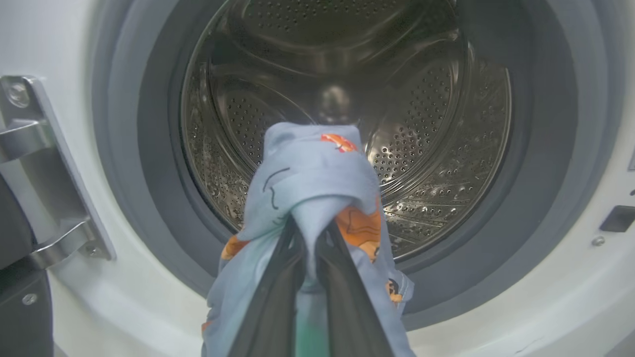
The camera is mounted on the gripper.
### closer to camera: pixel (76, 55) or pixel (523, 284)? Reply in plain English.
Pixel (76, 55), by the look of it.

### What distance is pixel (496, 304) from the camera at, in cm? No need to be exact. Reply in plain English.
22 cm from the camera.

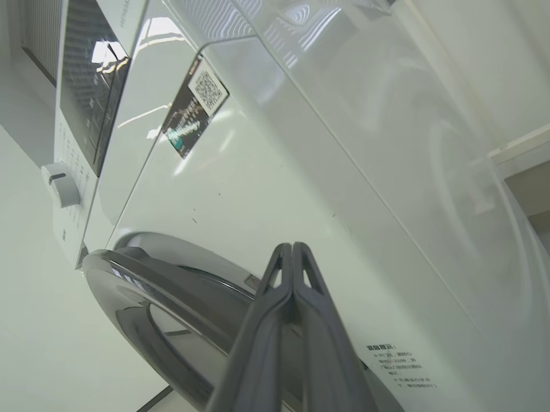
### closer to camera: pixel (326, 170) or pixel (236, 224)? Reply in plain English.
Pixel (326, 170), by the look of it.

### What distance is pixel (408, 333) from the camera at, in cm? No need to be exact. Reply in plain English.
17 cm from the camera.

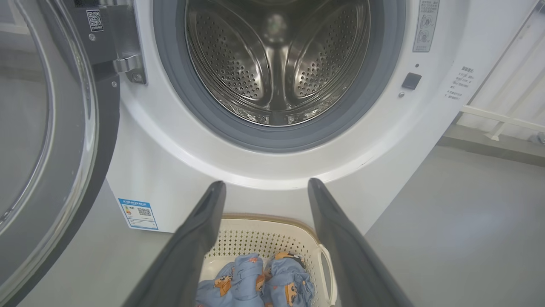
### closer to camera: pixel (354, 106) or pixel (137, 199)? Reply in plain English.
Pixel (354, 106), by the look of it.

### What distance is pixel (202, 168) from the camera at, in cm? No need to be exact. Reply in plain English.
39 cm from the camera.

